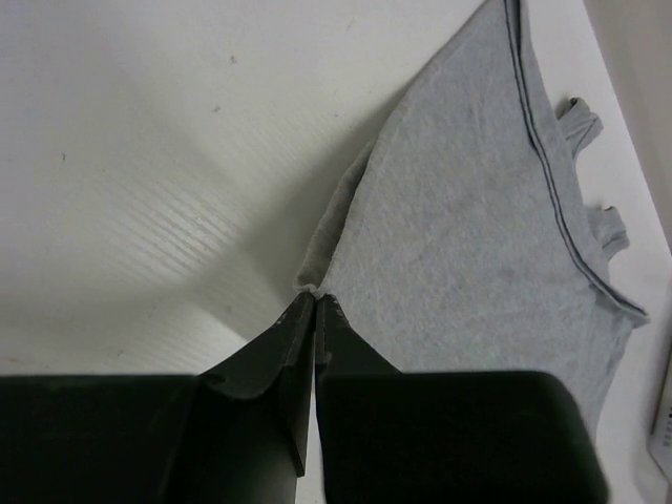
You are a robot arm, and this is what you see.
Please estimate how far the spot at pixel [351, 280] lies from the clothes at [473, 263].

approximately 112 millimetres

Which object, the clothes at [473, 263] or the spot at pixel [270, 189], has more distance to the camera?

the clothes at [473, 263]

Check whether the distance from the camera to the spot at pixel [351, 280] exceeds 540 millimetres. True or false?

false

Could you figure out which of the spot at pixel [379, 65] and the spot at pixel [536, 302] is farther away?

the spot at pixel [536, 302]

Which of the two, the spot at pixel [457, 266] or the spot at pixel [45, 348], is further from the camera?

the spot at pixel [457, 266]

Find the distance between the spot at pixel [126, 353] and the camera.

approximately 158 millimetres

